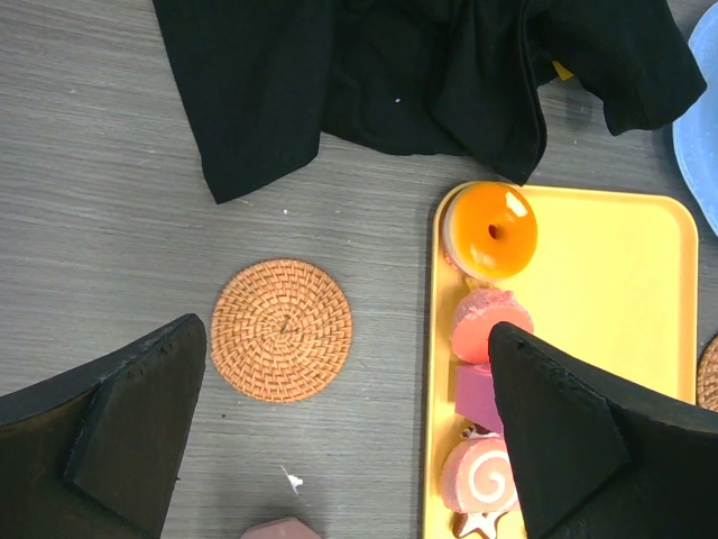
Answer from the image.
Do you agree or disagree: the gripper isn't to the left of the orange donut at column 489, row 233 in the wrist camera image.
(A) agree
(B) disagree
B

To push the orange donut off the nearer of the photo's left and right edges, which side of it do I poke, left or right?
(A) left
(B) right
A

